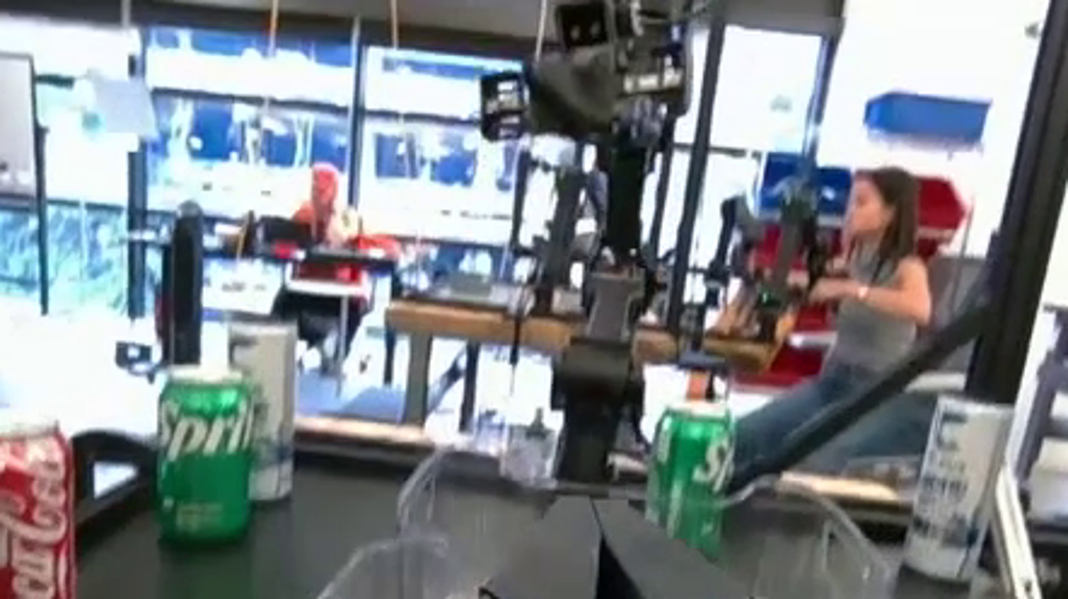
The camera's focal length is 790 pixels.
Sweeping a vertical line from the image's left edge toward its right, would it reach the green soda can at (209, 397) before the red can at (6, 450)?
no
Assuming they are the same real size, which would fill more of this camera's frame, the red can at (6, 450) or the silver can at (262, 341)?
the red can
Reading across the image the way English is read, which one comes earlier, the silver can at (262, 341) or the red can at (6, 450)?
the red can
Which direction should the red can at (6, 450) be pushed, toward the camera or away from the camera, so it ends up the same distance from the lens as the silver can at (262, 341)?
away from the camera
